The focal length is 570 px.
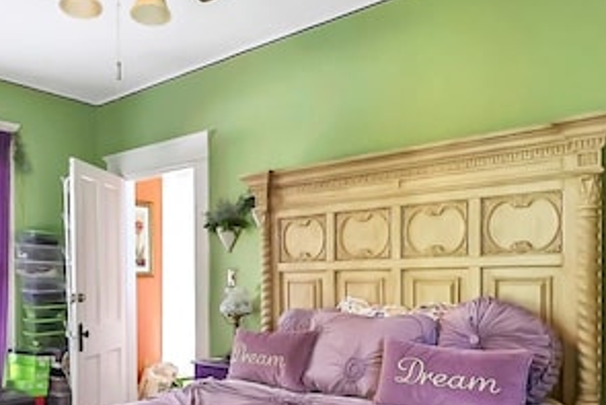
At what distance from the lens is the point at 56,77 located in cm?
411

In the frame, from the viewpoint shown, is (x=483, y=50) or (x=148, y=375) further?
(x=148, y=375)

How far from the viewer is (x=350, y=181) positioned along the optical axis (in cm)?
330

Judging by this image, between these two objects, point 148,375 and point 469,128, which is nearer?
point 469,128

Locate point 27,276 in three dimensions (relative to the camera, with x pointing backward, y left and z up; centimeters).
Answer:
(-387, 202, -53)

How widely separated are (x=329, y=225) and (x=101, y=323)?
1.71m

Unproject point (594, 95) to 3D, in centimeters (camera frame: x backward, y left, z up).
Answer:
(-285, -122, 43)

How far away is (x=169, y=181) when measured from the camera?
580 centimetres

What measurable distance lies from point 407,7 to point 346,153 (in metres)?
0.80

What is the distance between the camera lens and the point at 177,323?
5.52 metres

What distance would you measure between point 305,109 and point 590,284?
72.2 inches

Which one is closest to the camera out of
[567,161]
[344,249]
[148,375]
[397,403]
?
[397,403]

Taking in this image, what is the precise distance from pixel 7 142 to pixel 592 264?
11.9 feet

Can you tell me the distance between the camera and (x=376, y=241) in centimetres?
320

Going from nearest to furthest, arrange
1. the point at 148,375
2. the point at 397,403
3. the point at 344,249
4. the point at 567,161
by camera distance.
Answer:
the point at 397,403
the point at 567,161
the point at 344,249
the point at 148,375

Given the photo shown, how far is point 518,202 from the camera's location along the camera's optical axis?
2840 mm

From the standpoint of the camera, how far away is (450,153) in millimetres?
2990

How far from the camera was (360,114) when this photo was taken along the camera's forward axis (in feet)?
11.4

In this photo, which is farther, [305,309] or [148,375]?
[148,375]

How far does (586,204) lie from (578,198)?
0.04 m

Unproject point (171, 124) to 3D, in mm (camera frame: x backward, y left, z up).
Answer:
(-4245, 991, 561)

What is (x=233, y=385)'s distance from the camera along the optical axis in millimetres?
2568

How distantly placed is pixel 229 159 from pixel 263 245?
0.74 m
